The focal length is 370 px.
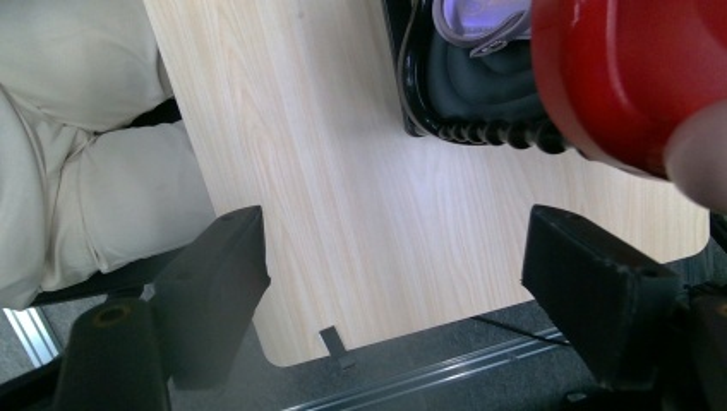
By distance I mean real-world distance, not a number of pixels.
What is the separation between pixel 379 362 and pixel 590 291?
4.096 ft

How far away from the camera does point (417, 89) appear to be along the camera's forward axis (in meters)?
0.31

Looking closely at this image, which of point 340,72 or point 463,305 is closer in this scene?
point 340,72

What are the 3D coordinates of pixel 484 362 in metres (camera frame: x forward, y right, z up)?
(1.247, 0.408, -0.529)

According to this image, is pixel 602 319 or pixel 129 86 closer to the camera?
pixel 602 319

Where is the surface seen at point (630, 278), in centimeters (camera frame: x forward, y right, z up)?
(6.5, 4.7, -1.3)

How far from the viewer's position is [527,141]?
192mm

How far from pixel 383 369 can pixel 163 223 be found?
951 mm

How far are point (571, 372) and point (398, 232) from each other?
3.963ft

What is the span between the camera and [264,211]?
42.9 centimetres

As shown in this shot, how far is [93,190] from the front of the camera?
18.57 inches

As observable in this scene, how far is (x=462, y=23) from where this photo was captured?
0.913 ft

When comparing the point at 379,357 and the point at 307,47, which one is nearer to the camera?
the point at 307,47

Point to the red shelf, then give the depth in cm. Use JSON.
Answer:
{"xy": [618, 77], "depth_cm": 10.8}

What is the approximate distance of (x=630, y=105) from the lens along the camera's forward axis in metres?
0.11

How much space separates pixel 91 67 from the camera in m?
0.47

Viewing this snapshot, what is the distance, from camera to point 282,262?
44.4cm

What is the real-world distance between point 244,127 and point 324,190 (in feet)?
0.37
